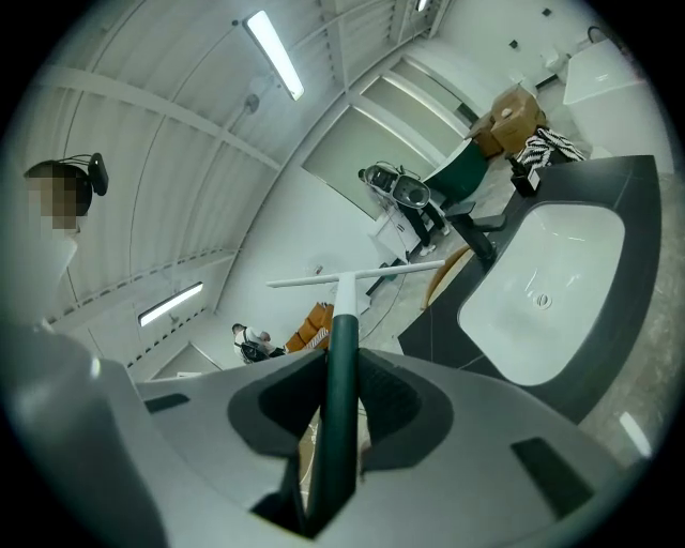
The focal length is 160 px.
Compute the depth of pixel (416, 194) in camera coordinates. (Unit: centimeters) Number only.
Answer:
163.2
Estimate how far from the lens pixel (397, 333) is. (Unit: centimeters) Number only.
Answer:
161.1
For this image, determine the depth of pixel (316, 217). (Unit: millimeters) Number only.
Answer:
2638
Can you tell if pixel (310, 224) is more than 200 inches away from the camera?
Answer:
Nope
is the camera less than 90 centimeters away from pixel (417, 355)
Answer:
Yep
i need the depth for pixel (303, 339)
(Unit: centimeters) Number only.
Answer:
318.6
